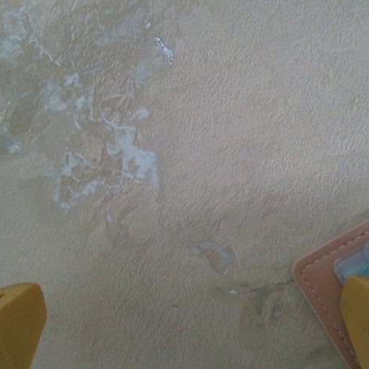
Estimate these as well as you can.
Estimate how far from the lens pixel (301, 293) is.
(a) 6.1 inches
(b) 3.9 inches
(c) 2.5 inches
b
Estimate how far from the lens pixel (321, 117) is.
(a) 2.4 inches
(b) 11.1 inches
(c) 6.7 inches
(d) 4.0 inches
d
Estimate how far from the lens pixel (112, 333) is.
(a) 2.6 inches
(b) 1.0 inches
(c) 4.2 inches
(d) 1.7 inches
c
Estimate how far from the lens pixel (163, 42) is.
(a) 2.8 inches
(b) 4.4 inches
b
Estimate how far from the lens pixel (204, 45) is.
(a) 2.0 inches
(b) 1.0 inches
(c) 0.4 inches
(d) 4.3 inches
d
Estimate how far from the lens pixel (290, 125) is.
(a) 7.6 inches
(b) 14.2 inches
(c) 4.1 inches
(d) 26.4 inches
c
